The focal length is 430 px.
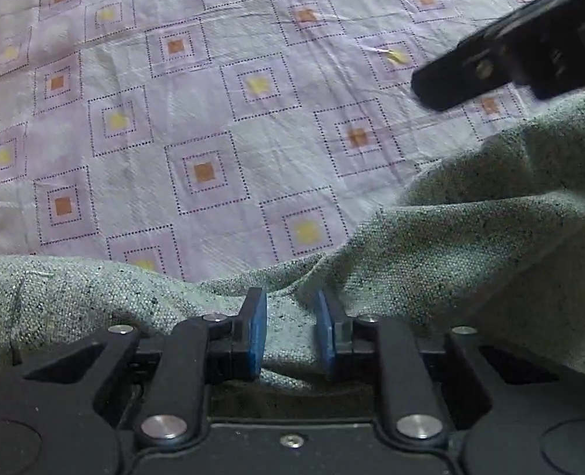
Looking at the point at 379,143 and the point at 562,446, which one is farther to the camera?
the point at 379,143

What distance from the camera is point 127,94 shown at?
230mm

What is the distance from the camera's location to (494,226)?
0.14m

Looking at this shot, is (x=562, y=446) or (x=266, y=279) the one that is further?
(x=266, y=279)

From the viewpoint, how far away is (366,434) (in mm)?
63

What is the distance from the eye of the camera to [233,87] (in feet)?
0.75

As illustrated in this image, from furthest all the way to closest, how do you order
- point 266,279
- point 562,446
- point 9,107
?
1. point 9,107
2. point 266,279
3. point 562,446

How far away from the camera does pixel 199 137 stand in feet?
0.73

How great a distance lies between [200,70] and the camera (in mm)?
232

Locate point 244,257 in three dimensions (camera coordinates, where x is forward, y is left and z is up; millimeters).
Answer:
(207, 23, -10)

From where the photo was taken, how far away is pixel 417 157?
216mm

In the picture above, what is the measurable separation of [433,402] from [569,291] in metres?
0.12

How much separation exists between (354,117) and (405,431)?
0.19 metres

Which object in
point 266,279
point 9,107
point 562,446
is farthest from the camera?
point 9,107

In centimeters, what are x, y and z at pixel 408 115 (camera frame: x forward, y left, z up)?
(22.2, -6.2, 6.5)

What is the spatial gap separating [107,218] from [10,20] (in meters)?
0.20

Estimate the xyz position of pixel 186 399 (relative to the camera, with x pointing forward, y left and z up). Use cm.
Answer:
(6.9, 1.8, -2.8)

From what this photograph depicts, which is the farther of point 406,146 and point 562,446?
point 406,146

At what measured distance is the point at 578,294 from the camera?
15.0cm

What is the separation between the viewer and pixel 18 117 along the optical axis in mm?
231

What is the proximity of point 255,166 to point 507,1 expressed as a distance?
210 mm

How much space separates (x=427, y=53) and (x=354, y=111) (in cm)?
6.3

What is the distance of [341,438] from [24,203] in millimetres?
228
